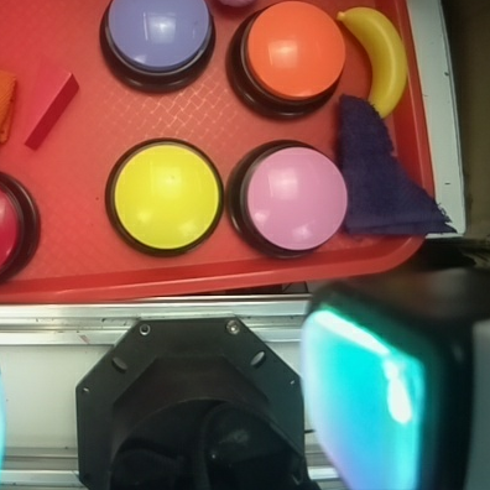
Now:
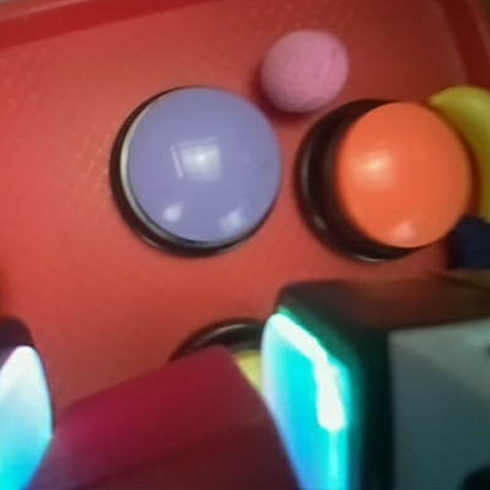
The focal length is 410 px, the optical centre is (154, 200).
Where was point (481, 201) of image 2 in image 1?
[368, 92]
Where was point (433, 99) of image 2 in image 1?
[340, 14]
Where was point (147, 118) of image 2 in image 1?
out of view
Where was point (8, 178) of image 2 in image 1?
[34, 25]
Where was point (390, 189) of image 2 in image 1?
[281, 54]
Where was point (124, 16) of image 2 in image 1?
out of view
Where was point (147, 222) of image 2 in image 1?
[117, 54]
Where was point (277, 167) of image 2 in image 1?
[205, 28]
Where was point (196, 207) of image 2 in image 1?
[147, 44]
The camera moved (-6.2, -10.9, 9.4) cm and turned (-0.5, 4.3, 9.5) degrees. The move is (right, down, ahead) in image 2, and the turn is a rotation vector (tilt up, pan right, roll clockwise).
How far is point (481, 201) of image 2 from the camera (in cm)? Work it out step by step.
Match in image 1: (368, 92)
Lens distortion: too large to triangulate
Estimated depth ≈ 21.9 cm
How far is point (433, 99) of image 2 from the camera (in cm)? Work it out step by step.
Match in image 1: (340, 14)
Lens distortion: too large to triangulate
Estimated depth ≈ 21.9 cm
